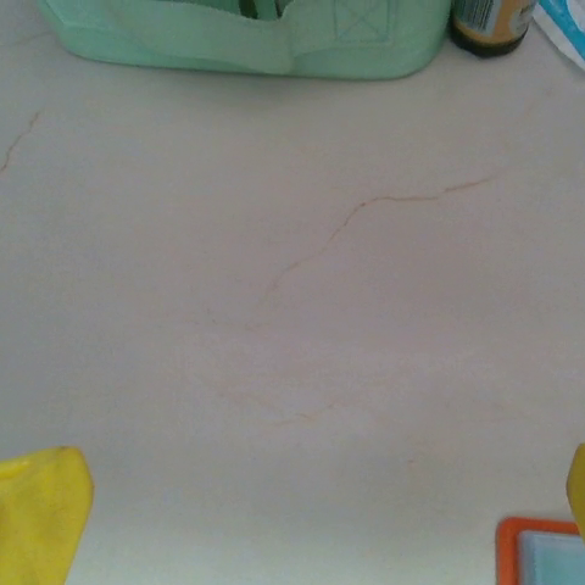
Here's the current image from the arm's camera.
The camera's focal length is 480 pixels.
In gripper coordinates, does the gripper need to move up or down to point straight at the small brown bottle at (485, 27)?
up
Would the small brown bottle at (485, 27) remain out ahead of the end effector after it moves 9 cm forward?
yes
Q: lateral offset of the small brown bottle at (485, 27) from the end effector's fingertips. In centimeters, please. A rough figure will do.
9 cm to the right
